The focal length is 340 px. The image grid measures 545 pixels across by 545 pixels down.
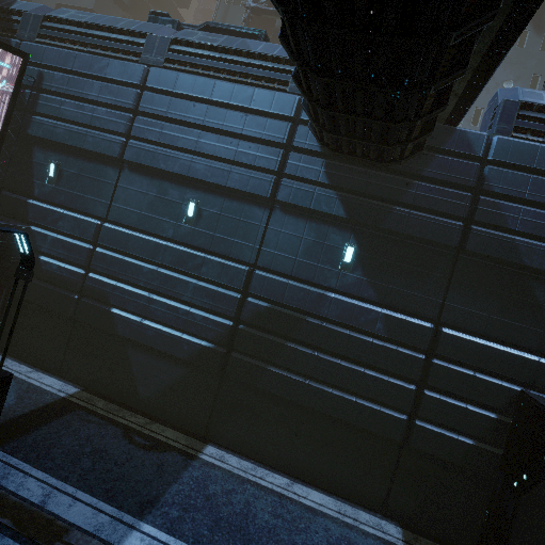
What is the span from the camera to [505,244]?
9.47 m

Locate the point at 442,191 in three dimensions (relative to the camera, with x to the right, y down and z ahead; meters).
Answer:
(5.16, -2.48, 9.88)

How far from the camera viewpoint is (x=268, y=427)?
11.4m

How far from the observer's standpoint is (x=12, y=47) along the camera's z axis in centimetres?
1288

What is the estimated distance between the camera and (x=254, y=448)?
1155 cm

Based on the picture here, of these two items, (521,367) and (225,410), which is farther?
(225,410)

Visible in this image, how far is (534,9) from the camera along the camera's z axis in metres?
5.38

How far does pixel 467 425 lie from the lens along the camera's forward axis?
385 inches

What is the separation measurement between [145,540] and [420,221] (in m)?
10.5

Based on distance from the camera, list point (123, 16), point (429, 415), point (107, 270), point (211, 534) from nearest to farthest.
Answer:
1. point (211, 534)
2. point (429, 415)
3. point (107, 270)
4. point (123, 16)

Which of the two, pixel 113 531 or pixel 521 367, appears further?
pixel 521 367

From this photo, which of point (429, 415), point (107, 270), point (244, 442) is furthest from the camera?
point (107, 270)

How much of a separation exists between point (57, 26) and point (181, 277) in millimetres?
11761

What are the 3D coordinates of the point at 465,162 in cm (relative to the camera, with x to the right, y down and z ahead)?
(583, -332, 970)

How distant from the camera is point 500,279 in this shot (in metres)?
9.70

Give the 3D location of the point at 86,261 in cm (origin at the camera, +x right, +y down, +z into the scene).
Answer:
(-673, -45, 1294)

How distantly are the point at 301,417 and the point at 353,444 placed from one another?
176 cm

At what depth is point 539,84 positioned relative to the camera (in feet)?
69.8

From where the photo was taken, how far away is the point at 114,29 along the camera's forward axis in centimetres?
1310

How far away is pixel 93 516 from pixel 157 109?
11955 mm

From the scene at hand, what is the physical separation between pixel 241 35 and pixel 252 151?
7753 mm

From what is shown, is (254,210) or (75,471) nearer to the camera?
(75,471)

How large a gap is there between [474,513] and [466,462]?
153cm
